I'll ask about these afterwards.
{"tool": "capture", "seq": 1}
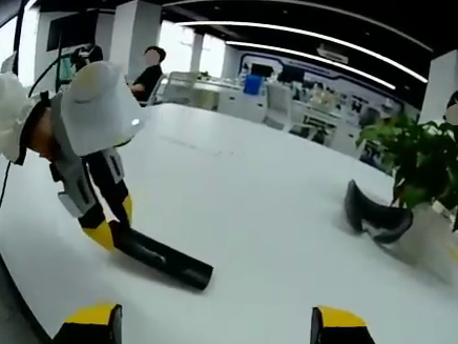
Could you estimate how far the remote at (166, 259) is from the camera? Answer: 23.3 centimetres
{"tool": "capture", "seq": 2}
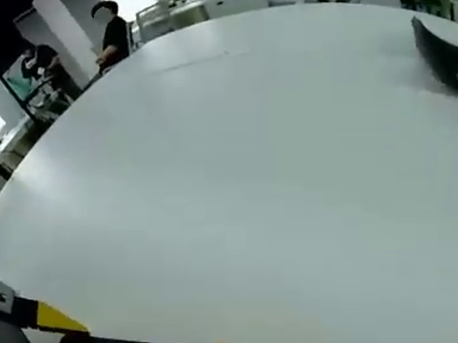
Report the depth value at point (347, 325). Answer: 10.9 centimetres
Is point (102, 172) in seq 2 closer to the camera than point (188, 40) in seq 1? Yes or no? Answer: yes
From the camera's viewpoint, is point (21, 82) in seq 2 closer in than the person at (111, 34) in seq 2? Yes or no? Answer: yes
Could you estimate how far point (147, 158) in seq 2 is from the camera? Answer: 29.6 centimetres
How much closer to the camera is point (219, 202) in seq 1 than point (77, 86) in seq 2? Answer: 153.8 centimetres
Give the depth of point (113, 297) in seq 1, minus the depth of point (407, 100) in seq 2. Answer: -3.2 centimetres
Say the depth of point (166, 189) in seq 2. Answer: 24.0 centimetres
